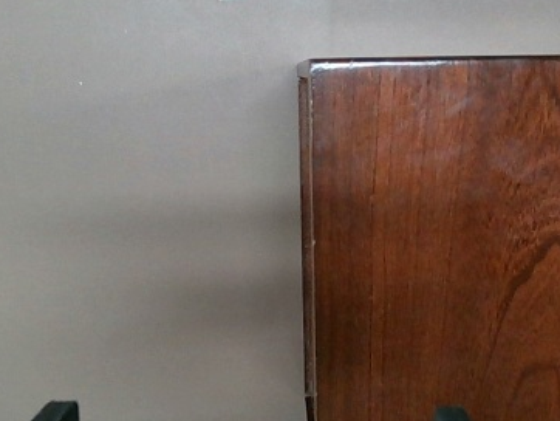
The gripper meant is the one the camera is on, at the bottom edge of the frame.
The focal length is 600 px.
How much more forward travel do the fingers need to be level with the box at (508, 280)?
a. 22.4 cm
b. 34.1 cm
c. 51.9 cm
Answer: a
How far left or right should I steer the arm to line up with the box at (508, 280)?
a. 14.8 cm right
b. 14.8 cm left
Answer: a
